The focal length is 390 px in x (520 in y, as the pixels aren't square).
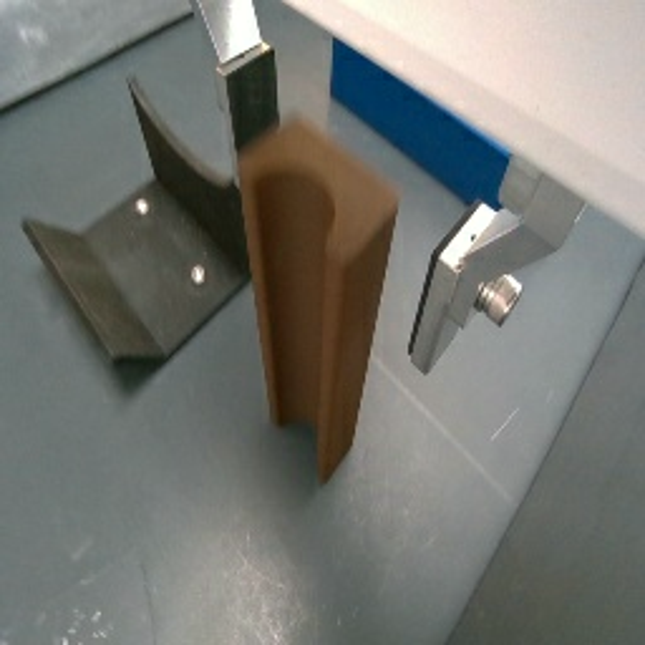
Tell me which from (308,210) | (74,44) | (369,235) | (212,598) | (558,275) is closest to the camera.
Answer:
(369,235)

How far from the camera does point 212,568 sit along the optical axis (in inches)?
8.39

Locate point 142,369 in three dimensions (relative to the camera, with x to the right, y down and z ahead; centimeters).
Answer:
(-11.7, 2.4, 26.5)

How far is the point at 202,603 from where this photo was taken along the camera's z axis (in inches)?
8.09

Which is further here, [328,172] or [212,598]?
[212,598]

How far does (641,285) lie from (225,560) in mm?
321

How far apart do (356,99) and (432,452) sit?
26.3 cm

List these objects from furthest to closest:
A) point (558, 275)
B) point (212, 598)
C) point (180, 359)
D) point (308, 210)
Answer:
point (558, 275) > point (180, 359) > point (212, 598) > point (308, 210)

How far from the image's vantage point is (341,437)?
0.210m

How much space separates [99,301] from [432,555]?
236mm

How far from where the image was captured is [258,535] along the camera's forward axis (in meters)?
0.221

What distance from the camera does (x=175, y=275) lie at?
290 millimetres

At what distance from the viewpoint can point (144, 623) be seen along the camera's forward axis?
0.201m

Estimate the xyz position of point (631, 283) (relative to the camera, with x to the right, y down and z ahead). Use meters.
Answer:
(0.247, -0.023, 0.304)

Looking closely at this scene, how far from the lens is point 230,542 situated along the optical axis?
0.219 metres

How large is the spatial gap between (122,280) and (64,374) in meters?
0.061

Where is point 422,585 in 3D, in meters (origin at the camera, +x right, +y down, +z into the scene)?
(0.058, 0.107, 0.211)

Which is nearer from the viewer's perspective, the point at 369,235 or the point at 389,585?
the point at 369,235

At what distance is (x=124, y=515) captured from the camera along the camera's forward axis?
0.734ft

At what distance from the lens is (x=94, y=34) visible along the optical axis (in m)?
0.414

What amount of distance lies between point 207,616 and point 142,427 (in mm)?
95

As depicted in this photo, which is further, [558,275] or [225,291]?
[558,275]

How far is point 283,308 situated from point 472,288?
0.292 feet
